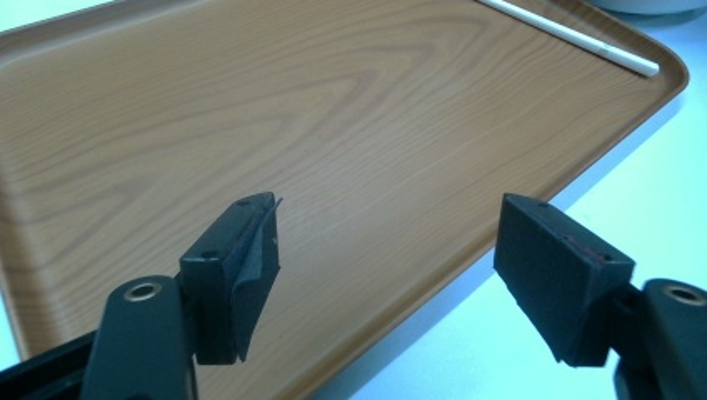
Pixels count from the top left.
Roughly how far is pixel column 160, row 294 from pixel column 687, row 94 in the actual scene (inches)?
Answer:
12.8
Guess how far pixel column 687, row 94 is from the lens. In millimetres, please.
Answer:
242
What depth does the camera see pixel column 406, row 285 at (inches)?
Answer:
6.2
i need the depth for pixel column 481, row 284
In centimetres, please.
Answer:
16.1
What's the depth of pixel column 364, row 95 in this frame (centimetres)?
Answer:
21.7
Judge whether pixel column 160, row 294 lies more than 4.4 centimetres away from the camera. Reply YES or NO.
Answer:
YES
